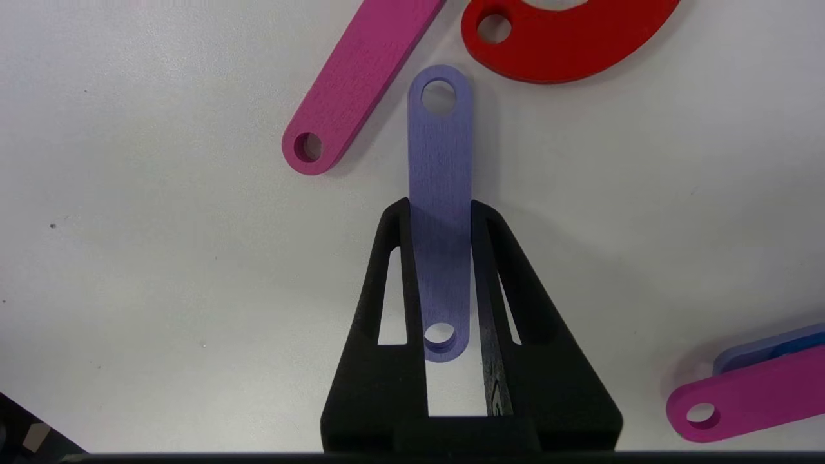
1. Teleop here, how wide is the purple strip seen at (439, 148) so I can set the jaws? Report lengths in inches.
About 0.7in.
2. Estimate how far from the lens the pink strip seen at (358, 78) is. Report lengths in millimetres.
It's about 119mm away.
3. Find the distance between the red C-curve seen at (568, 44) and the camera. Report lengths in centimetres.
I'd estimate 11.2cm.
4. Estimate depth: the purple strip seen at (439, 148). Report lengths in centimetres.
11.3cm or so.
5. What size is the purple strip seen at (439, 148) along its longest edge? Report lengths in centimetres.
8.8cm, roughly.
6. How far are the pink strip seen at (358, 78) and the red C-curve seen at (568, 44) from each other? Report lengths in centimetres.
That's roughly 5.8cm.
